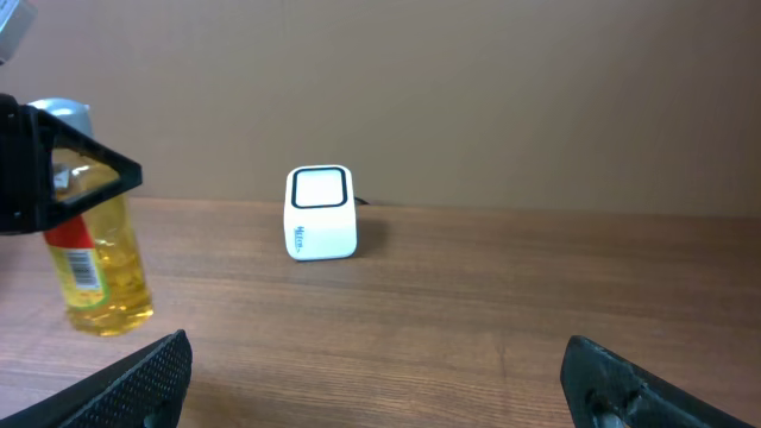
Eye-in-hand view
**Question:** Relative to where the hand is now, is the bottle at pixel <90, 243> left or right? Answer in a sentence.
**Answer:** From the hand's current position, the bottle at pixel <90, 243> is to the left.

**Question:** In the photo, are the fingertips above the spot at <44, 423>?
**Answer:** Yes.

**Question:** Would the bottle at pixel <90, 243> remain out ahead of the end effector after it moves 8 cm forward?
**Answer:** yes

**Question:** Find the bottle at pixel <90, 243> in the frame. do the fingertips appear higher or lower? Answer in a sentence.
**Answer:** The fingertips are lower in the frame.

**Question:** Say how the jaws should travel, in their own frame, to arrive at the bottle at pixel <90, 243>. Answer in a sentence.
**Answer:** In the end effector's own frame, reaching the bottle at pixel <90, 243> takes a move of 18.3 cm to the left, 4.7 cm down and 14.0 cm forward.

